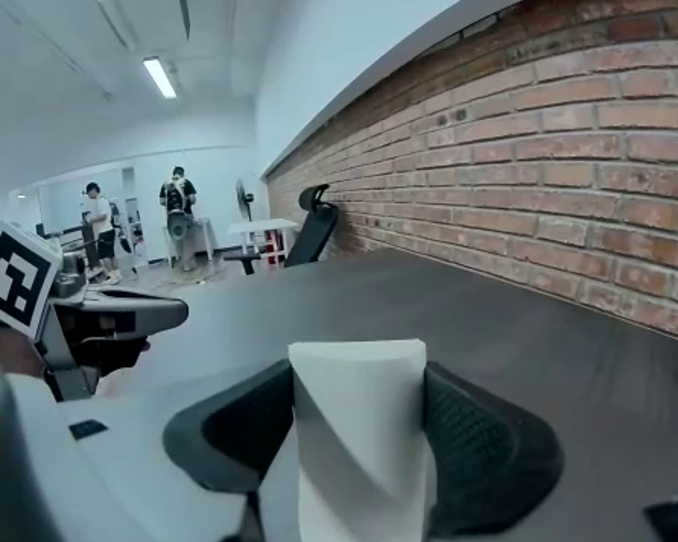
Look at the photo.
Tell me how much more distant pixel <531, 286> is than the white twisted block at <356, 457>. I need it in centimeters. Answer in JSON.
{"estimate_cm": 35.8}

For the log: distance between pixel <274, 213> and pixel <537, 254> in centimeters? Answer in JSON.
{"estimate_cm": 391.9}

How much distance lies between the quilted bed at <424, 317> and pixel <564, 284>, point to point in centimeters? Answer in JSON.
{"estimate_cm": null}

